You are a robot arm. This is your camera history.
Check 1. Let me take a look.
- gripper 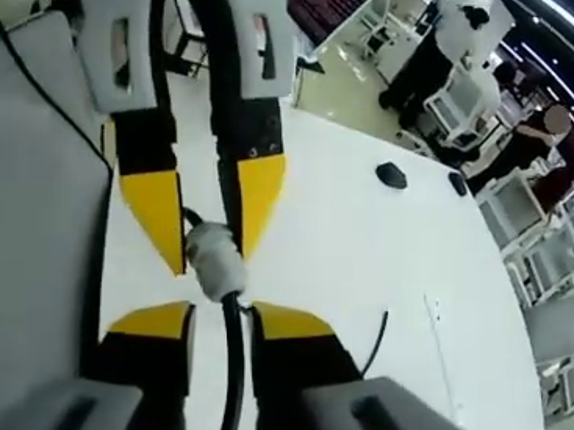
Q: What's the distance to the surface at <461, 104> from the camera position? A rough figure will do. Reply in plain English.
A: Its depth is about 245 cm.
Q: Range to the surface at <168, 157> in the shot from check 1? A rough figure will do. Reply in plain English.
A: It's about 11 cm away.
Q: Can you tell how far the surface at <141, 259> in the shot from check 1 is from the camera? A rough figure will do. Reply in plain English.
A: About 35 cm.
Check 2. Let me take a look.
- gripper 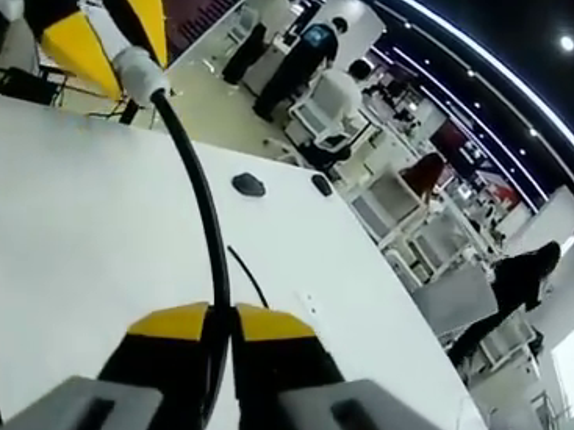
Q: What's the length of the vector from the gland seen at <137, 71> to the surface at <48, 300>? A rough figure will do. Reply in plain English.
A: roughly 34 cm
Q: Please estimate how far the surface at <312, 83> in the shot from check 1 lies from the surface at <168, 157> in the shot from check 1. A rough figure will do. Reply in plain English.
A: I get 285 cm.
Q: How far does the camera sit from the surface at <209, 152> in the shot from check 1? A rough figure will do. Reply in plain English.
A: I'd say 51 cm.
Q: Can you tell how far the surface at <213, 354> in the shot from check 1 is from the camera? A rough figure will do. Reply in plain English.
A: 34 cm from the camera.
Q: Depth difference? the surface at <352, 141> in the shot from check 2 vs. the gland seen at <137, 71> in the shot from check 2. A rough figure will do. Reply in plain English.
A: Approximately 329 cm.
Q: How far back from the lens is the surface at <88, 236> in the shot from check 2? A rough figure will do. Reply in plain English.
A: 42 cm.
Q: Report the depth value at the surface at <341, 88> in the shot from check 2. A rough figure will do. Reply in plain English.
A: I'd say 270 cm.
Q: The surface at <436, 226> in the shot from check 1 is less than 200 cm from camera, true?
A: Yes.
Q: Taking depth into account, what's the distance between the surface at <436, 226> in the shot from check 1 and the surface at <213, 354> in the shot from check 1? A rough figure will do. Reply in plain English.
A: Roughly 67 cm.
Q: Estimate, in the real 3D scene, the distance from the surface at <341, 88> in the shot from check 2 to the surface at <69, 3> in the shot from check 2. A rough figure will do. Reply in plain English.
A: roughly 284 cm
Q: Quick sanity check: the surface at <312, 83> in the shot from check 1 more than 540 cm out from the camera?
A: No.
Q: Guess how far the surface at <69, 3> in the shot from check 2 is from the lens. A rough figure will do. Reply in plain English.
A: 10 cm or so.
